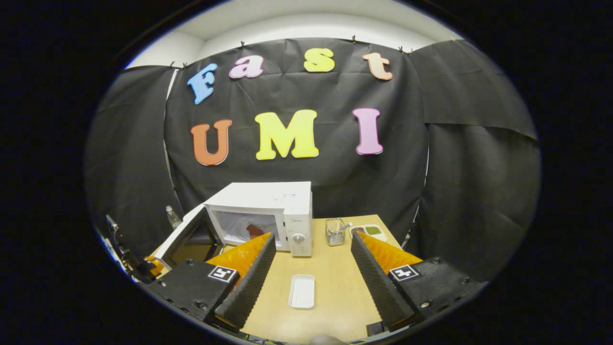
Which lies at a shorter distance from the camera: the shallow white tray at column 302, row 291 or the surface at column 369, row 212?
The shallow white tray at column 302, row 291
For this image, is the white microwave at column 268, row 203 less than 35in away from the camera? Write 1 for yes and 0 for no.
1
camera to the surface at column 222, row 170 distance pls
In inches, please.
33.6in
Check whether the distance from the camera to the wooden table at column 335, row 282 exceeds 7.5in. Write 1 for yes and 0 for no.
1
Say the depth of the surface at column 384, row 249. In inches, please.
4.0in
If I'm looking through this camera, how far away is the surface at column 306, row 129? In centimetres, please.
85.4cm
